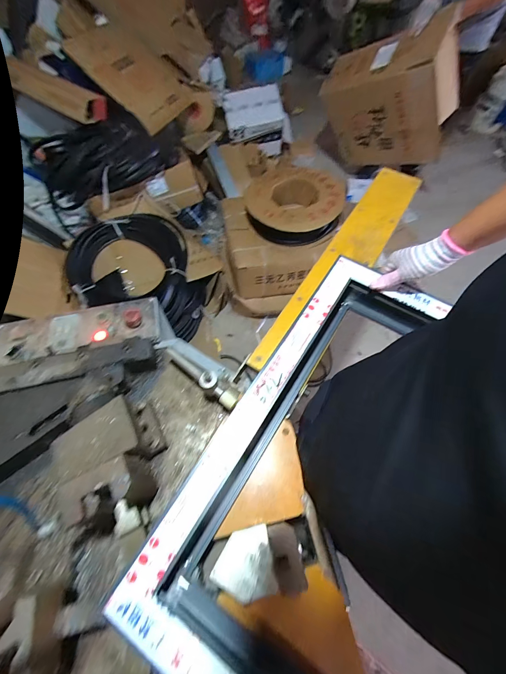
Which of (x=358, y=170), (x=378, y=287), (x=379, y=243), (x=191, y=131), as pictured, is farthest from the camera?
(x=358, y=170)

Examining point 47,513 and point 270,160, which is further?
point 270,160

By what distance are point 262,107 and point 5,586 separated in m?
2.348

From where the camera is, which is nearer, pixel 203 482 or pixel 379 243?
pixel 203 482

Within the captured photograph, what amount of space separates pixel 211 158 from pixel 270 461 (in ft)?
5.972

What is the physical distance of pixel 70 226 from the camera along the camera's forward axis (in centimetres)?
150.7

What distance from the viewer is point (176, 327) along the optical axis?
57.83 inches

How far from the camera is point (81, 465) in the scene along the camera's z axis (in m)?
0.386

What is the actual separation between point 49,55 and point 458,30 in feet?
6.823

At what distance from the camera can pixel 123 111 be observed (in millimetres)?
1341

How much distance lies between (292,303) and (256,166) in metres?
1.816

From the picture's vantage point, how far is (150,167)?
1.468 metres

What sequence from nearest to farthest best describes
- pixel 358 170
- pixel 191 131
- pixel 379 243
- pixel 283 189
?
pixel 379 243
pixel 283 189
pixel 191 131
pixel 358 170

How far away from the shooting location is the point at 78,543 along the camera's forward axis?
41.3 centimetres

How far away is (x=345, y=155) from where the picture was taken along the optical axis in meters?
2.006

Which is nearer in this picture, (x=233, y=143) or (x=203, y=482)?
(x=203, y=482)

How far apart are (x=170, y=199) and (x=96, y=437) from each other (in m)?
1.505

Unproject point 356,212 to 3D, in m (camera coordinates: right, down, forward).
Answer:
(0.275, -0.333, 0.766)

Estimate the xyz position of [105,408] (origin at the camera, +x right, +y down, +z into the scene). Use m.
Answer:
(-0.216, 0.105, 0.422)

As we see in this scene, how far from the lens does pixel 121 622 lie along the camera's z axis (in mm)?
329

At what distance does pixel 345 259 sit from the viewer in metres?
0.593

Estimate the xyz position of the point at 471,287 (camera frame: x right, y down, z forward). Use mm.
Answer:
(161, -37, 213)
